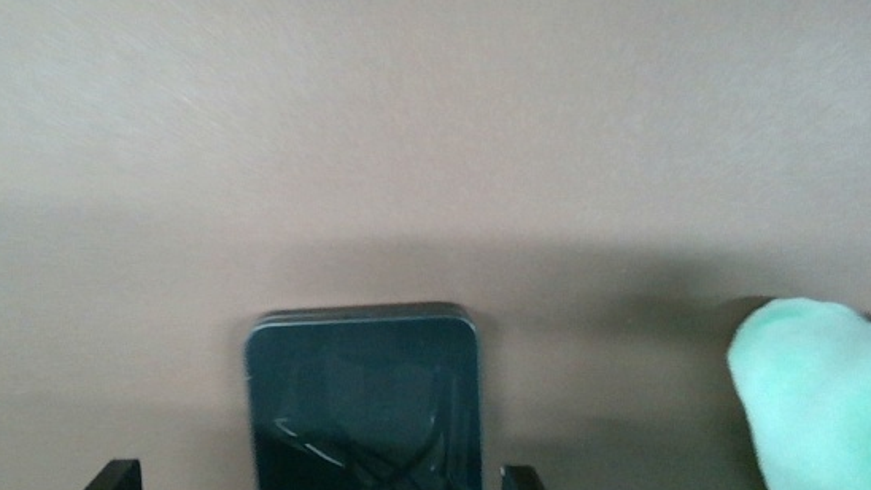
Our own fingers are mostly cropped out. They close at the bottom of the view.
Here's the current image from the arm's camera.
Question: Does the TCP fall short of the black phone at (364, 435) after 5 cm along its heading? Answer yes or no.
Answer: No.

Question: is the black phone at (364, 435) on the gripper's right side
Answer yes or no.
Answer: Yes.

